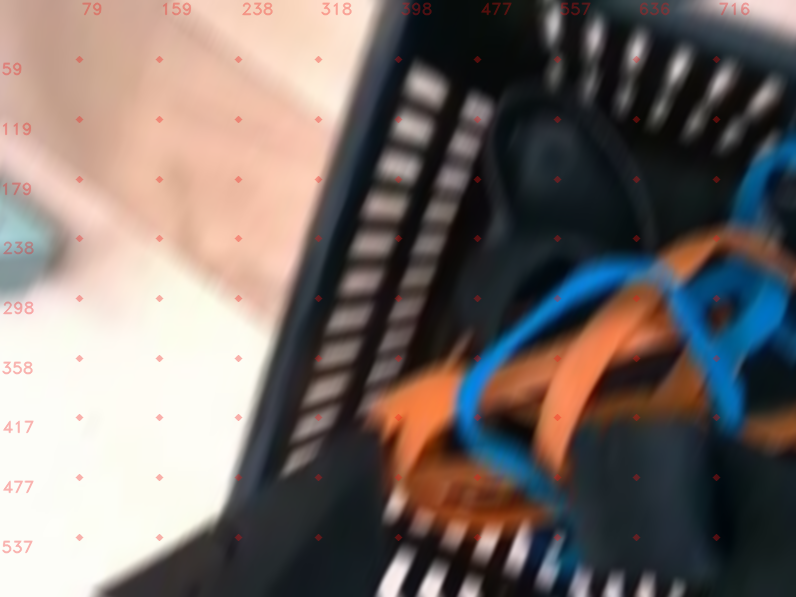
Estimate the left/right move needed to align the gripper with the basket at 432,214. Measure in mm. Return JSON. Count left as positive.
{"left_mm": 20}
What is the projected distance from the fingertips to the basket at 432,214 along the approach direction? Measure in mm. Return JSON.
{"answer_mm": 54}
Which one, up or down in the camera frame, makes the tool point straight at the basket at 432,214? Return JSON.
{"answer": "up"}
